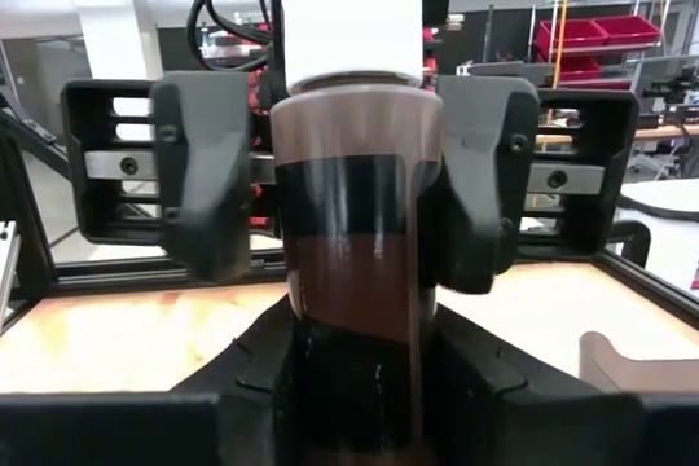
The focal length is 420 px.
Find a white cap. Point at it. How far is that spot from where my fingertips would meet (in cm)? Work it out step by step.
Where the fingertips would meet: pixel (354, 307), depth ≈ 10.9 cm
White cap: pixel (350, 36), depth ≈ 7.7 cm
Ahead = object depth − fingertip depth = 7.7 − 10.9 = -3.2 cm
Right of the fingertips ≈ -0.4 cm
Down from the fingertips ≈ -5.5 cm
Distance = √(ahead² + right² + down²) = √((-3.2)² + (-0.4)² + (-5.5)²) = 6.4 cm
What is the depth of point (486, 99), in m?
0.11
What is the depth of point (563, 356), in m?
0.37
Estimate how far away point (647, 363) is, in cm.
27.3
